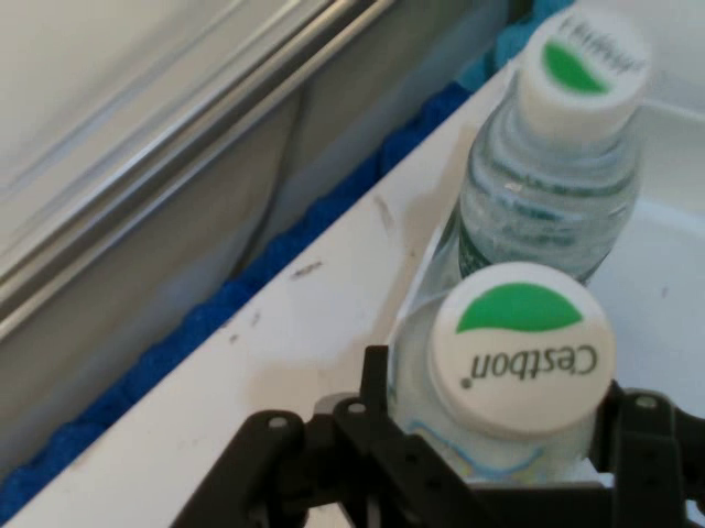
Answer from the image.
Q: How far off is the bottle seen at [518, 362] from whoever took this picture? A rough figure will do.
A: roughly 5 inches
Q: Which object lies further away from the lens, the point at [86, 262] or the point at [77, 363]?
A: the point at [77, 363]
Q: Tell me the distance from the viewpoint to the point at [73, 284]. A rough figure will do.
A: roughly 16 inches
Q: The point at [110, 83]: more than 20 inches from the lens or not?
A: nope
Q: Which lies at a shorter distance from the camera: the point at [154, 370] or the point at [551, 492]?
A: the point at [551, 492]
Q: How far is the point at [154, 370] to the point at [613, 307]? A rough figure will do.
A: roughly 15 inches
